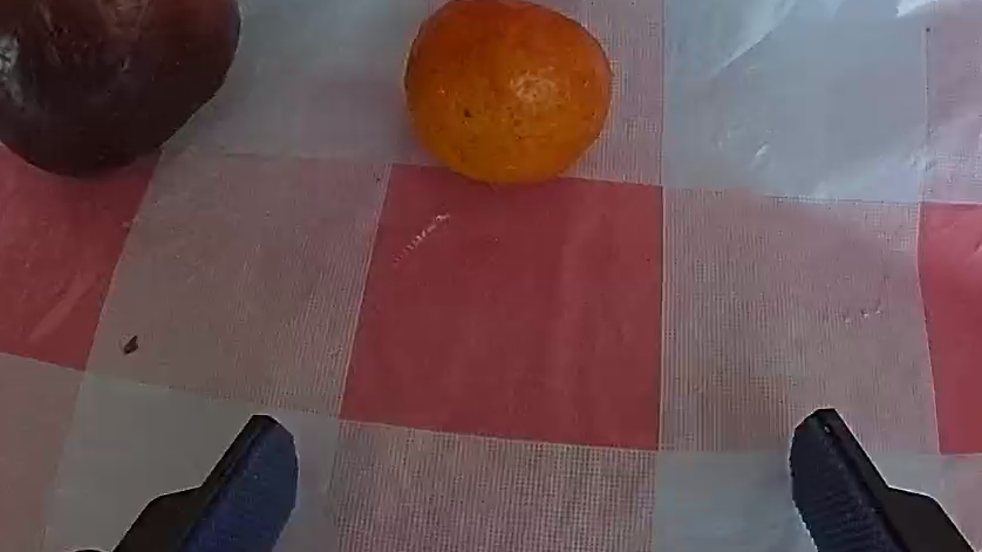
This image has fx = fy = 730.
In the photo, is the dark fruit located at [95, 22] further right or further left than the orange located at [505, 87]?

left

Would you say the orange located at [505, 87] is wider than 20 mm? True or false?

true

